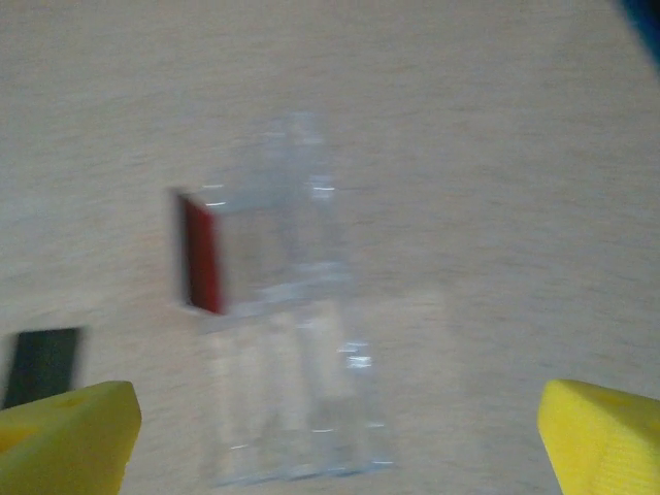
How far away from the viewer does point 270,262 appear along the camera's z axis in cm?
31.6

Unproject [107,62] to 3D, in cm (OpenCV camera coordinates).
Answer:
(-22.3, -18.9, 39.9)

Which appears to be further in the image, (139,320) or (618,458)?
(139,320)

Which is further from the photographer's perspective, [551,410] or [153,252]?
[153,252]

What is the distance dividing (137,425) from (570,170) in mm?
378

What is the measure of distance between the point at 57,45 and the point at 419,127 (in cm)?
37.4

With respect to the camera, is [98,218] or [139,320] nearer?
[139,320]

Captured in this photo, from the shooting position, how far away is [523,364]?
0.939 feet

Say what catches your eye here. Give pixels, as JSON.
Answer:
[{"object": "clear pouch", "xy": [290, 330]}]

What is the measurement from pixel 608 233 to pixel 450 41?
0.791 feet

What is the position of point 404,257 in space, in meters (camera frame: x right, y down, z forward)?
(0.058, 0.004, 0.318)

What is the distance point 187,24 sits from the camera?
1.377 ft

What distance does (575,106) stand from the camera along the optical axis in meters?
0.378

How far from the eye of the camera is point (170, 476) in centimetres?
25.8

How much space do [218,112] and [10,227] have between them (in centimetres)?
19.7

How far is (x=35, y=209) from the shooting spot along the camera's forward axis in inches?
13.15

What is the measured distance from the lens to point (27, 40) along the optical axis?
1.343 ft

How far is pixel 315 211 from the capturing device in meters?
0.334
